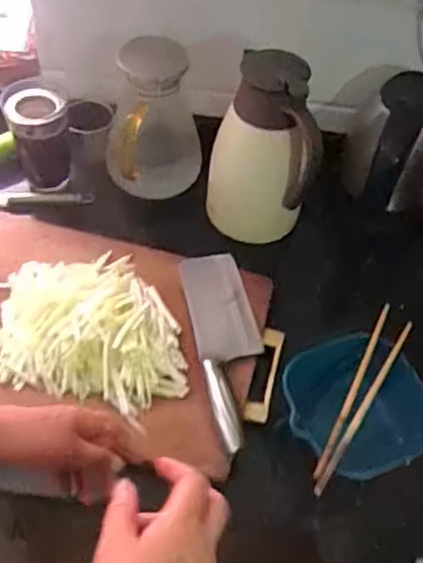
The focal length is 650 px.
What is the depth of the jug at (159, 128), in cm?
89.5
